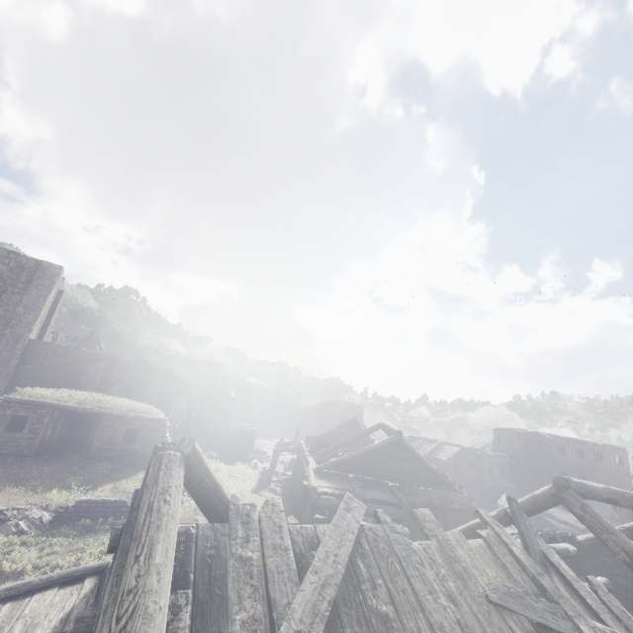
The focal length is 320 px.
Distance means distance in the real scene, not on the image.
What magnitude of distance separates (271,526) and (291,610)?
40.2 inches

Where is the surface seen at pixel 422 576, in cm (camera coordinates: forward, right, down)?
(433, 146, 355)

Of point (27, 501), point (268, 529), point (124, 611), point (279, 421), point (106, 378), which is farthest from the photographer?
point (279, 421)

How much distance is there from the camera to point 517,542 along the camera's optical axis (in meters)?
5.67

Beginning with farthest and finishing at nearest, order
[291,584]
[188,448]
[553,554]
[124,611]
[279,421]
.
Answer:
[279,421] → [553,554] → [188,448] → [291,584] → [124,611]

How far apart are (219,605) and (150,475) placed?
1.66 metres

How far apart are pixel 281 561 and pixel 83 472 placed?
18286 mm

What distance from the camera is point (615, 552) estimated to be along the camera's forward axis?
6.68 meters

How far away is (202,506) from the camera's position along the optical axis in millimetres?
4816

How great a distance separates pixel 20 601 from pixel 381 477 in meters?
15.0

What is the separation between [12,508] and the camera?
12.9 metres

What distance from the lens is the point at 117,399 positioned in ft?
69.5

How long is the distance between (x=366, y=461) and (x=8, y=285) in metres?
28.4

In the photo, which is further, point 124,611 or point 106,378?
point 106,378

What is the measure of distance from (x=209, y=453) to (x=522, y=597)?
92.1ft

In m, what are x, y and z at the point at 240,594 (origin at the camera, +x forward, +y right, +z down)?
(3.36, -0.80, 2.96)

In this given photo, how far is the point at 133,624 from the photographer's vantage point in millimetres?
2660

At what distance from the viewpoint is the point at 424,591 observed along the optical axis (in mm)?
4133

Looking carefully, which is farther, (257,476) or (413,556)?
(257,476)

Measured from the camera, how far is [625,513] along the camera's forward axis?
77.2 ft

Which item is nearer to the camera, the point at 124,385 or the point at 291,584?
the point at 291,584

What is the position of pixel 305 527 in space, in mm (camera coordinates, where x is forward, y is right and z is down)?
(4391, -158, 2929)

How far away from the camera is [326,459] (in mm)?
21453
